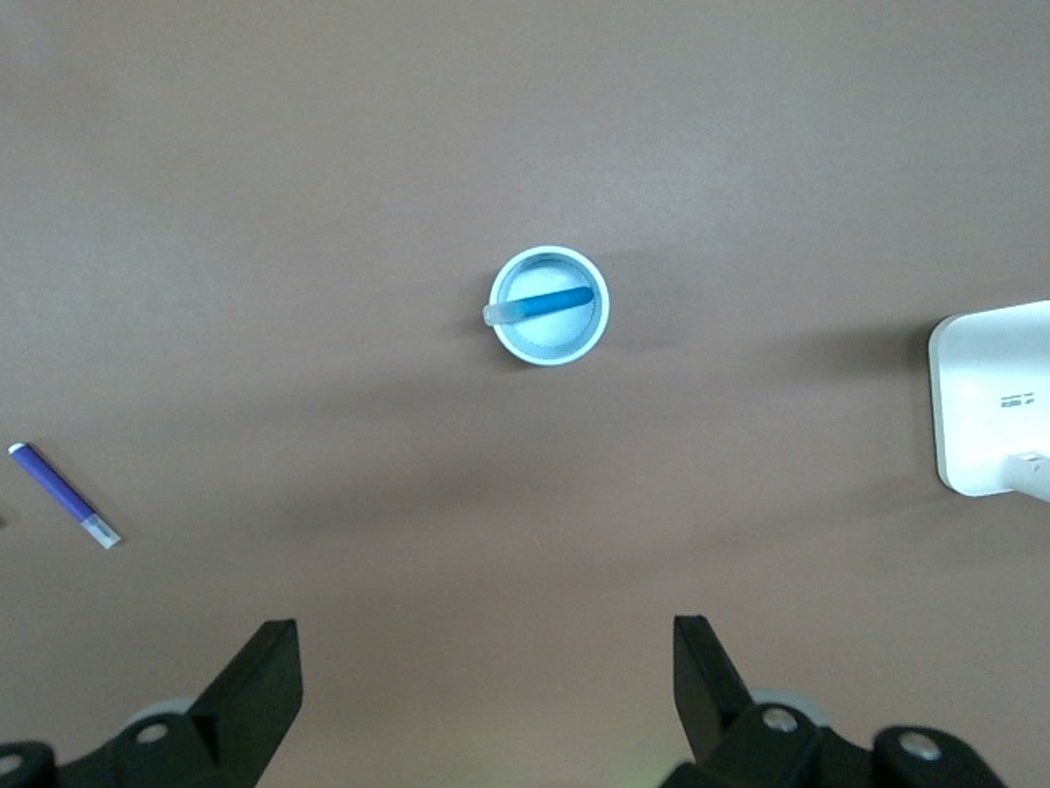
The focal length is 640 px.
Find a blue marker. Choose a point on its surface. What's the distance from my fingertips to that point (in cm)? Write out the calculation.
Where the fingertips would meet: pixel (487, 627), depth: about 16.4 cm
Blue marker: pixel (23, 452), depth: about 60.4 cm
Forward = object depth - fingertip depth = 60.4 - 16.4 = 44.0 cm
Right of the fingertips: about -47.5 cm
Down from the fingertips: about -0.6 cm
Total distance = sqrt(forward^2 + right^2 + down^2) = sqrt(44.0^2 + (-47.5)^2 + (-0.6)^2) = 64.8 cm
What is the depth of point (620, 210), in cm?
55.5
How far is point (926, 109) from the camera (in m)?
0.53
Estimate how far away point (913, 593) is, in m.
0.61
